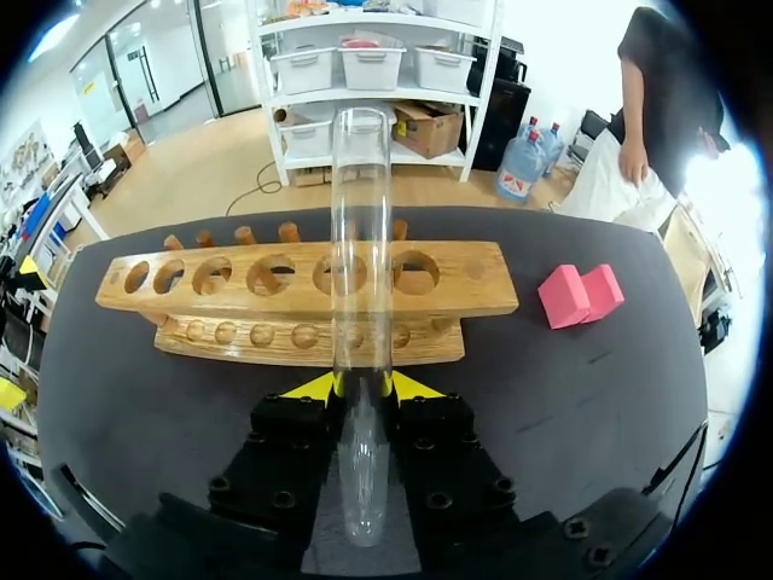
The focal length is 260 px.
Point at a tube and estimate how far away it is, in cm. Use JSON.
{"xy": [360, 208], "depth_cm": 9.4}
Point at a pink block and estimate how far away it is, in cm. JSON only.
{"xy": [562, 293], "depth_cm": 16.3}
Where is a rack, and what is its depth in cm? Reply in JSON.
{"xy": [408, 91], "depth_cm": 98.0}
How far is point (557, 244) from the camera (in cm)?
22.8
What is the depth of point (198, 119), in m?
2.369
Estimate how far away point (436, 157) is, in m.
1.362
